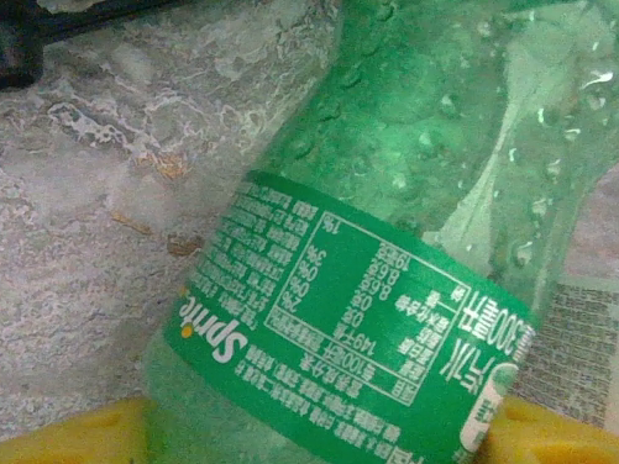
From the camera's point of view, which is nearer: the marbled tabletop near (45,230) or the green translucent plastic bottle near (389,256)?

That's the green translucent plastic bottle.

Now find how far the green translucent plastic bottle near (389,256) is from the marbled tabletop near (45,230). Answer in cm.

Roughly 8.5 cm.

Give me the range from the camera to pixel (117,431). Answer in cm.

That's 7.4 cm.

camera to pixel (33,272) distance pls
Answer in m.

Somewhere near 0.109 m.

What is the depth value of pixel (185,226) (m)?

The camera is 0.117 m from pixel (185,226).

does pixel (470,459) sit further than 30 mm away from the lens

yes

